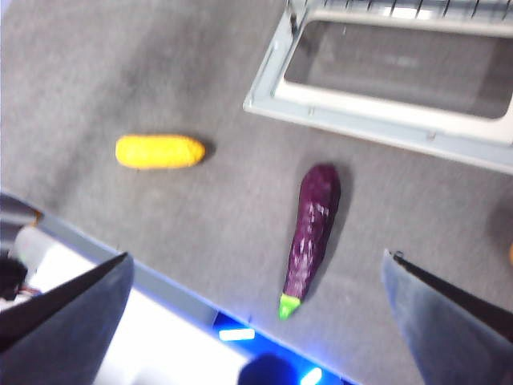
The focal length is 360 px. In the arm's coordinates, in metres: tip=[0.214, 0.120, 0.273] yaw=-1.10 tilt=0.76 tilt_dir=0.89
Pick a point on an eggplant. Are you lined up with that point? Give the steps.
Eggplant: pixel (319, 192)
Where the gripper would land if lowered vertically: (353, 292)
Gap right in the image ≈ -0.021 m
Gap up in the image ≈ 0.095 m
Image right, in the arm's axes = (cos(yaw), sin(yaw)) = (cos(-1.10), sin(-1.10)) = (0.454, -0.891)
Image up, in the arm's axes = (-sin(yaw), cos(yaw)) = (0.891, 0.454)
Move = gap right × image right + gap up × image up = -0.021 × (0.454, -0.891) + 0.095 × (0.891, 0.454) = (0.075, 0.062) m
Goal = tip + move = (0.214, 0.120) + (0.075, 0.062) = (0.289, 0.182) m
Length of the move = √(0.075² + 0.062²) = 0.097 m
Lined up (within 0.02 m)? 0.097 ≥ 0.02, so no
